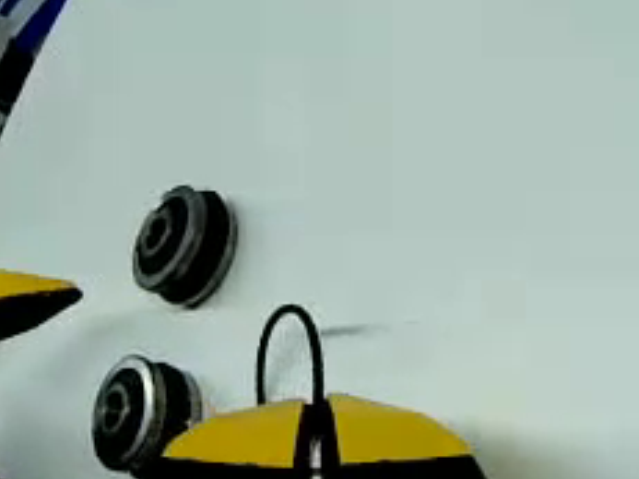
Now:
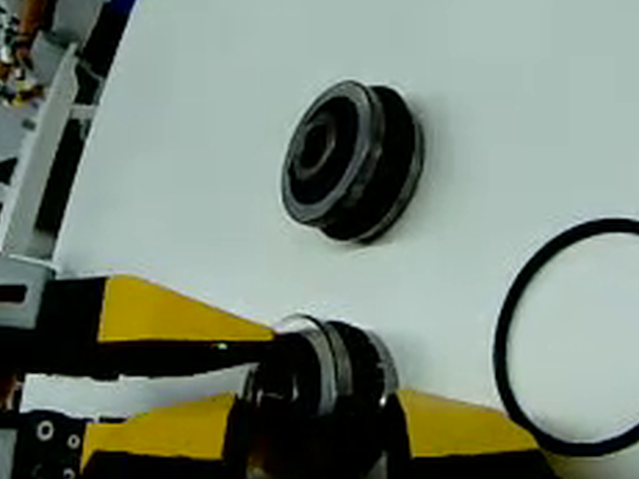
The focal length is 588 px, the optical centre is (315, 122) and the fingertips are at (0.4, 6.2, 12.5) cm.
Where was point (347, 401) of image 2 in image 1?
[158, 423]
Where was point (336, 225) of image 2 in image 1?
[168, 292]
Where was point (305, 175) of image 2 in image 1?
[148, 253]
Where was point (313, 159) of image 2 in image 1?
[155, 241]
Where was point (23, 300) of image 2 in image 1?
out of view
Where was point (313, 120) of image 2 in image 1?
[157, 212]
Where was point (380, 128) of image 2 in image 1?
[202, 223]
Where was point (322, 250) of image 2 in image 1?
[158, 310]
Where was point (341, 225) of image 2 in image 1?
[172, 292]
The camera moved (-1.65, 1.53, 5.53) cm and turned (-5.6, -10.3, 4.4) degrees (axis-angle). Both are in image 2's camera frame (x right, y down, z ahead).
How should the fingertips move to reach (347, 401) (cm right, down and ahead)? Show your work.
Match in image 1: (158, 423)
Lens distortion: too large to triangulate
Estimated depth ≈ 11.5 cm
Right of the camera ≈ 0.7 cm
Down from the camera ≈ 5.9 cm
Offset = (right, down, depth) - fingertips = (0.7, 5.9, 11.5) - (0.4, 6.2, 12.5) = (0.3, -0.3, -1.0) cm
Between the fingers? yes
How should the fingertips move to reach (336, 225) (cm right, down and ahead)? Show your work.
Match in image 1: (168, 292)
Lens distortion: too large to triangulate
Estimated depth ≈ 15.0 cm
Right of the camera = (x - centre x) · depth / focal length = (336 - 315) · 15.0 / 588 = 0.5 cm
Down from the camera = (y - centre y) · depth / focal length = (225 - 122) · 15.0 / 588 = 2.6 cm
Offset = (right, down, depth) - fingertips = (0.5, 2.6, 15.0) - (0.4, 6.2, 12.5) = (0.1, -3.6, 2.5) cm
Between the fingers? no
